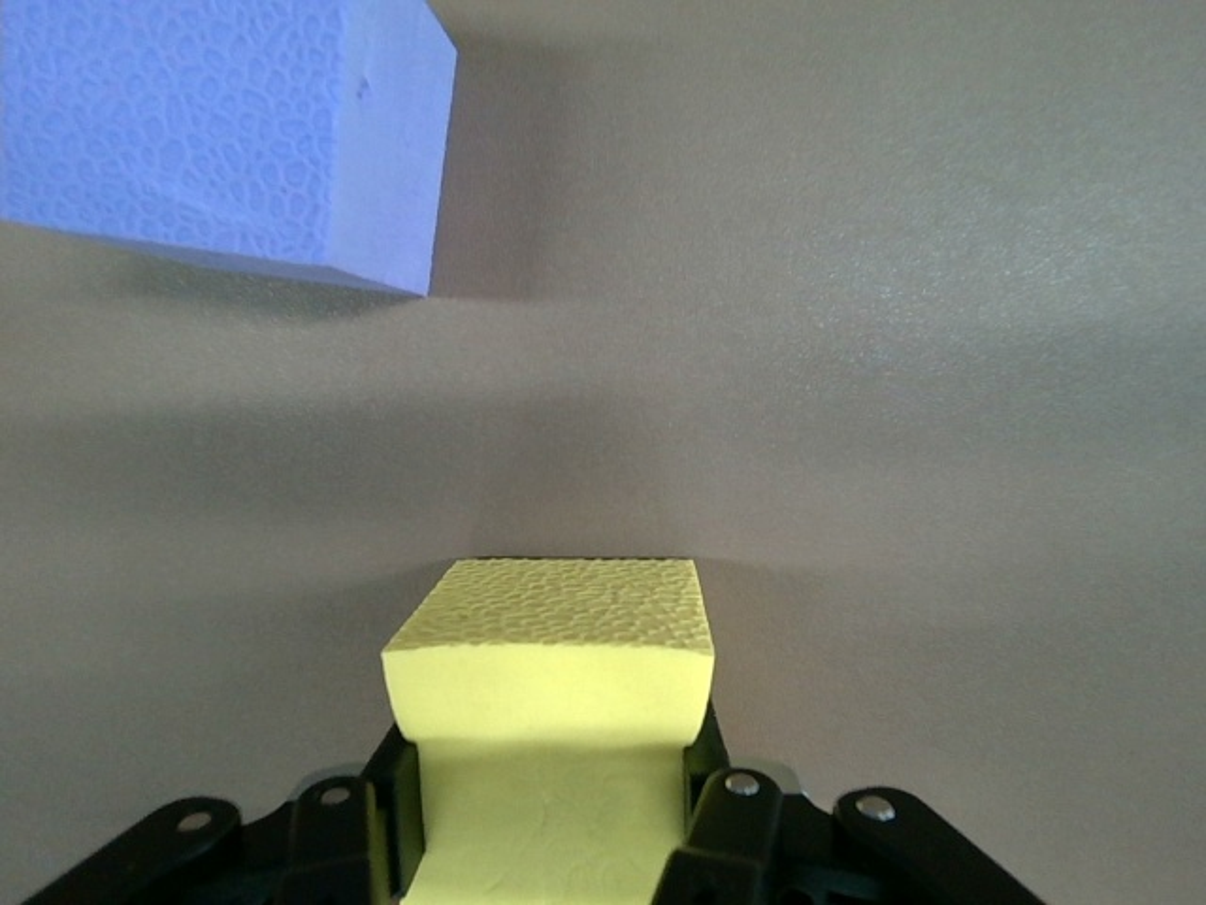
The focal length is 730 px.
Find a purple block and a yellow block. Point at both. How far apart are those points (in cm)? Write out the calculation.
Purple block: at (260, 136), depth ≈ 12.1 cm
Yellow block: at (551, 679), depth ≈ 12.5 cm
Difference in the image plane ≈ 10.4 cm
Depth difference = 12.5 - 12.1 = 0.4 cm
Total distance = √(difference in the image plane² + depth difference²) = √(10.4² + 0.4²) = 10.4 cm
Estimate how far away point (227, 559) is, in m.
0.194
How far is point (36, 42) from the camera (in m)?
0.121
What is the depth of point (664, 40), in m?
0.172
